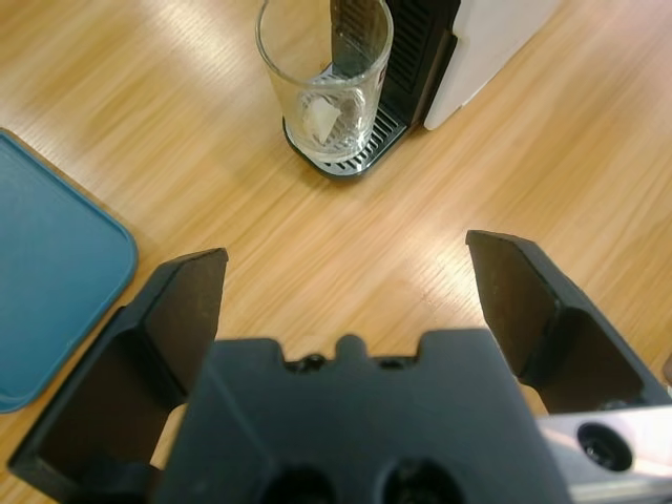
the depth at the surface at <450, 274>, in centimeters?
25.5 centimeters
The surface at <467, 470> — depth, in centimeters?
4.0 centimeters
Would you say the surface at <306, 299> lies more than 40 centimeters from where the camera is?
nope
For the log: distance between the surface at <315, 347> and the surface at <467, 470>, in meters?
0.211 meters
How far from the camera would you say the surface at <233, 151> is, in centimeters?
26.8 centimeters
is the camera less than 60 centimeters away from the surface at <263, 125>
yep
